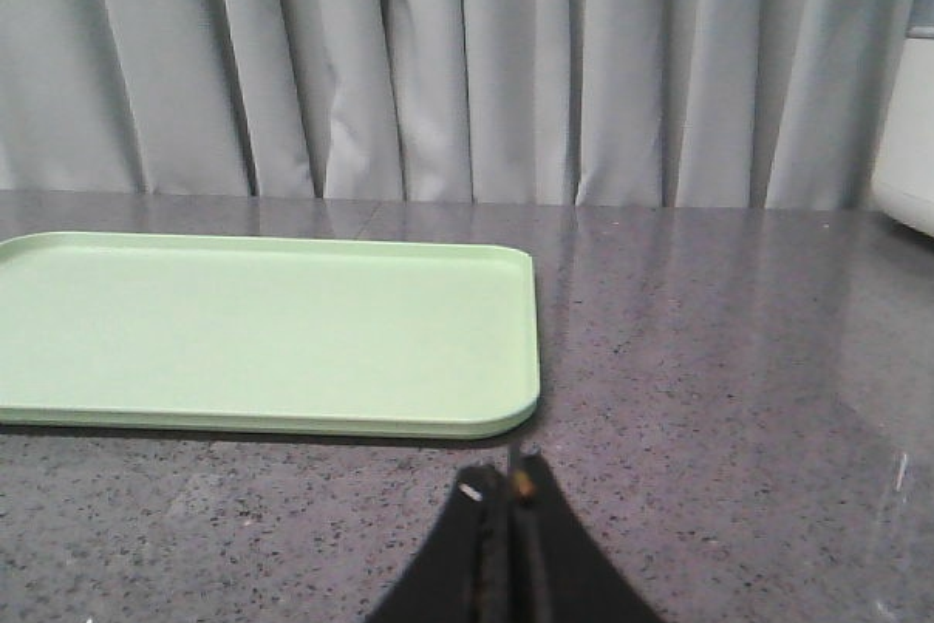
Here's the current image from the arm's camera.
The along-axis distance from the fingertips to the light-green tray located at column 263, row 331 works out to thirty centimetres.
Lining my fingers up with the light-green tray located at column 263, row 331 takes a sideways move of thirteen centimetres to the left.
